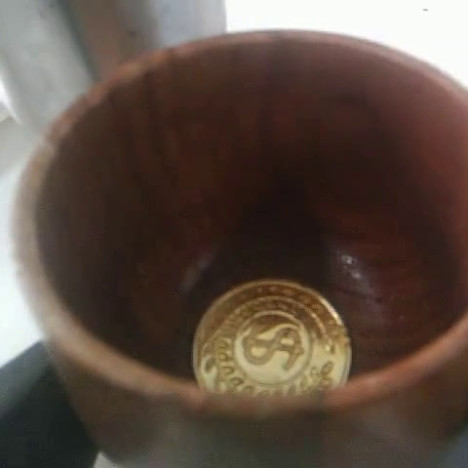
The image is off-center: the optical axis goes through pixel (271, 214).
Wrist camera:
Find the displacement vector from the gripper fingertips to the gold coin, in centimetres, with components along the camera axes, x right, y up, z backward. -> (-0.2, 0.4, 0.6)
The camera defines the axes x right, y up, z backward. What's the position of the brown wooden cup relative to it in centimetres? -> (1.2, 1.2, -11.1)
